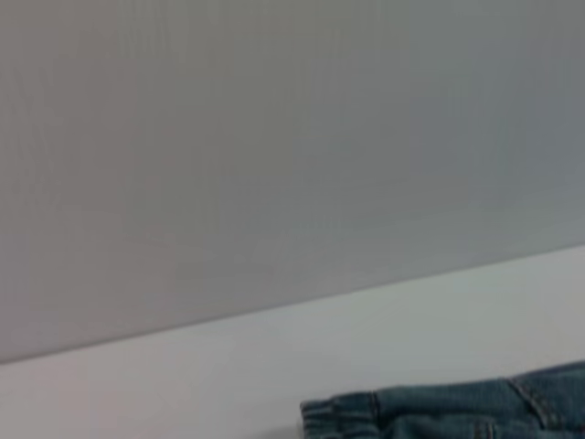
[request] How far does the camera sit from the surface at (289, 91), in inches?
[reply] 12.5 in
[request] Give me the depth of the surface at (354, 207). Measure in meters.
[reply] 0.374 m
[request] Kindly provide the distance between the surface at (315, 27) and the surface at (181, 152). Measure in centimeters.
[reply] 10.1 cm
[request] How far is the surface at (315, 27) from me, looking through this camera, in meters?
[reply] 0.300 m
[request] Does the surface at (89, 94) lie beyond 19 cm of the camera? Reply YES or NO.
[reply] YES
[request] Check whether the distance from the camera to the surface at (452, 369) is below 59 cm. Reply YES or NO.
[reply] YES
